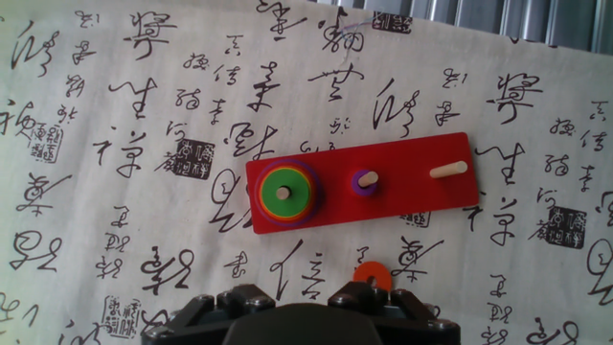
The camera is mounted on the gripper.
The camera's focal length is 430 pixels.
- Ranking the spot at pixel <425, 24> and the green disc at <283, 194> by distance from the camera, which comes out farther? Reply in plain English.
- The spot at pixel <425, 24> is further.
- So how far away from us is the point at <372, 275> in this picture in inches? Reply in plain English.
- About 13.3 in.
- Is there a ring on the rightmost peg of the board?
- No, the rightmost peg is empty.
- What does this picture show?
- A red board with three wooden pegs and some colourful rings lies on a pale cloth covered in black calligraphy, with a dark gripper at the bottom edge.
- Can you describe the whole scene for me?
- A red peg board sits on a pale sheet printed with black calligraphy and square seal marks. Colourful rings are stacked on its left peg, a small purple ring is on the middle one, and the right peg is empty. A black gripper reaches in from the bottom near an orange disc, and ridged grey metal shows along the top right.
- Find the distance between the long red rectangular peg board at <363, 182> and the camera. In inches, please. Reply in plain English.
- Close to 12.1 in.
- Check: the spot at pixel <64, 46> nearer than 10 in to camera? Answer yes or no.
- No
